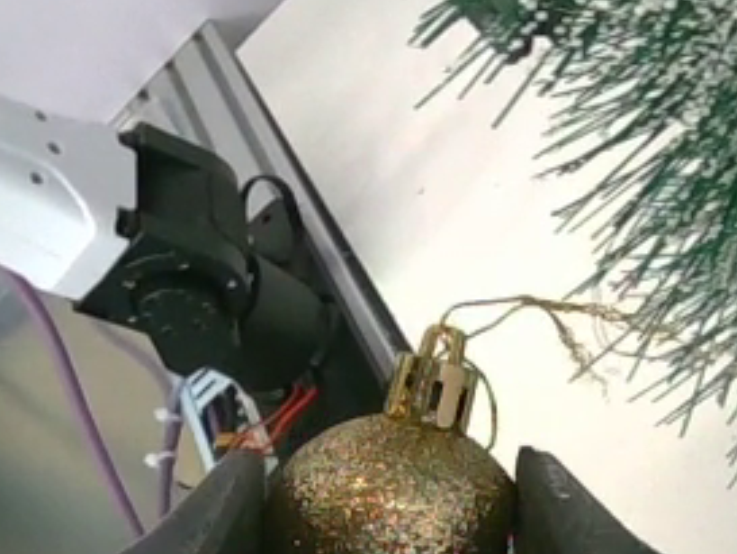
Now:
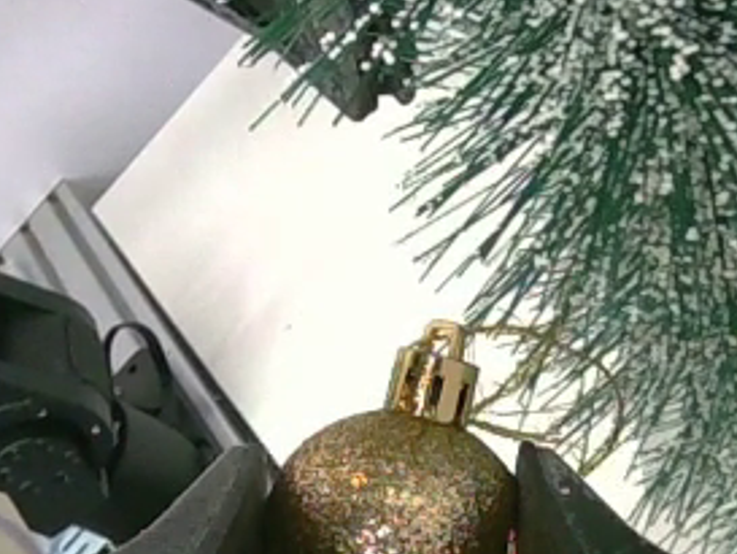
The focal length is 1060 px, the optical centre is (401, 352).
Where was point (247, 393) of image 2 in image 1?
[374, 251]
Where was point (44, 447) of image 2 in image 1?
[184, 296]
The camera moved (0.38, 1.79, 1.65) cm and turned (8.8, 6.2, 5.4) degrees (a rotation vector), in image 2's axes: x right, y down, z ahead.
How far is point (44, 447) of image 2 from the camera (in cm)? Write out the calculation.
Same point in image 1: (184, 296)
Lens distortion: small
Without the rotation = (184, 296) rotated by (-8.8, -6.2, -5.4) degrees = (63, 487)
Shift in y = 487 - 447 = 40 px
Pixels from centre = 487 - 352 = 135 px
Depth = (focal length × move down - pixels from centre × move ahead) / shift = (1060 × 1.79 - 135 × 1.65) / 40 = (1897.4 - 222.75) / 40 = 1674.65 / 40 = 41.9 cm
